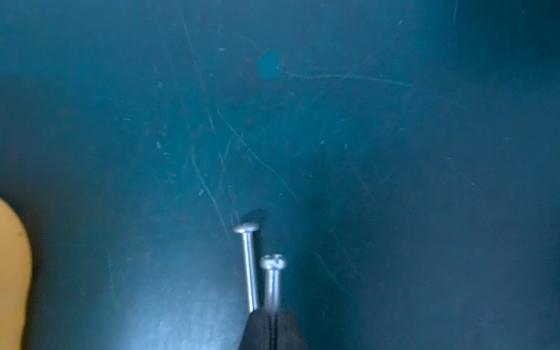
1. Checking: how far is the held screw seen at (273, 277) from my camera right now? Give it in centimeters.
Looks like 11.6cm.
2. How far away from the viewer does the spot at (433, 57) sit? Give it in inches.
Maybe 5.3in.
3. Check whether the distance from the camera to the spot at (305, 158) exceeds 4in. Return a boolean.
true
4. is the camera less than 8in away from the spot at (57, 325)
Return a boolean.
true
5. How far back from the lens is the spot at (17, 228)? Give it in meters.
0.120m, roughly.
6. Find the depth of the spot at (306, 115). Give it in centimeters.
Roughly 13.2cm.
